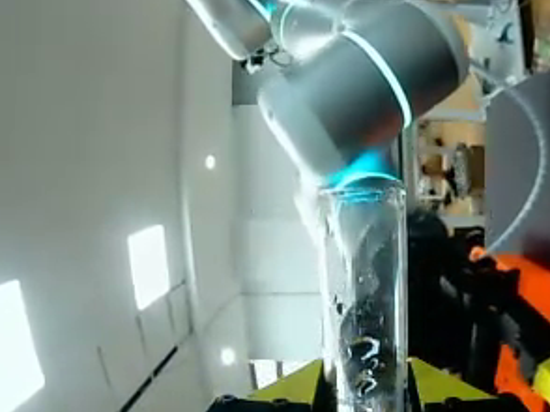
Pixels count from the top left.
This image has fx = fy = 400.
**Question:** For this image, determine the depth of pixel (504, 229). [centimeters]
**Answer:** 51.2 cm or so.

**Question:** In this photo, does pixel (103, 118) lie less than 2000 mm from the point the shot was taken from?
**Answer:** No.

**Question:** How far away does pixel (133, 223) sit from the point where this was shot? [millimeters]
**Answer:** The depth is 3040 mm.

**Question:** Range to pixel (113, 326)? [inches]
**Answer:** Around 102.5 in.

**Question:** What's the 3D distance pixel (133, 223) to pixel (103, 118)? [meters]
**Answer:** They're about 0.860 m apart.

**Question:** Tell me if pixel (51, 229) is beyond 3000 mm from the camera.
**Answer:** No.

